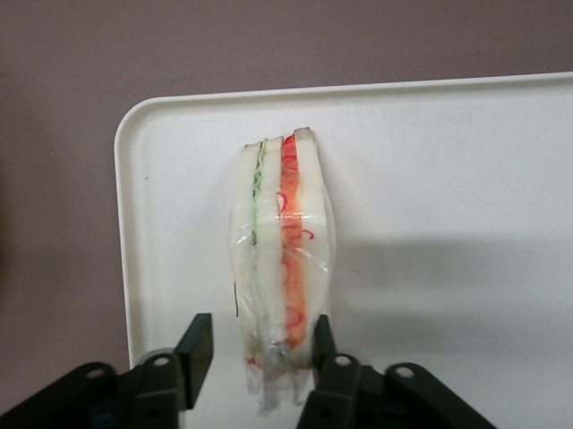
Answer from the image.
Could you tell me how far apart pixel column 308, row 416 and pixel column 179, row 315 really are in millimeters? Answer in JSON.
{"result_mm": 189}
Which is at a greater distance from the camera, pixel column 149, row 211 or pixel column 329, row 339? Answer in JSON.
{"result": "pixel column 149, row 211"}
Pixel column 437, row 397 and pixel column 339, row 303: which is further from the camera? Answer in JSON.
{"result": "pixel column 339, row 303"}
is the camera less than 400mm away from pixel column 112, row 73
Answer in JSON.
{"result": true}
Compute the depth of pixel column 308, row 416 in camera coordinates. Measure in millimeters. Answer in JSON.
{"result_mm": 83}
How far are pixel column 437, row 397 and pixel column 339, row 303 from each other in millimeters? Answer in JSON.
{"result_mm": 141}
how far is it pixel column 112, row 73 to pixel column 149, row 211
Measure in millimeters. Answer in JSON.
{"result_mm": 101}
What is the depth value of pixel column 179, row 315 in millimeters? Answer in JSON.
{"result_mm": 252}
